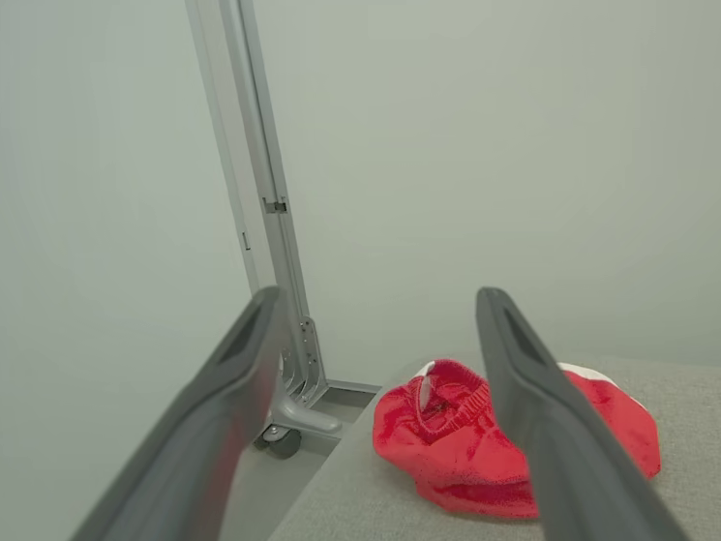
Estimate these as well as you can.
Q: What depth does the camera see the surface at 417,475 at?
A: Roughly 34.3 cm.
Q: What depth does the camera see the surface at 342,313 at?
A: Roughly 102.4 cm.
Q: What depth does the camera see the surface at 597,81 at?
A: Roughly 68.7 cm.
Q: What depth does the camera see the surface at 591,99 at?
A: Roughly 69.7 cm.
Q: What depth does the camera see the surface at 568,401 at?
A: Roughly 7.4 cm.
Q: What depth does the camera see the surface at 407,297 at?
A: Roughly 94.1 cm.
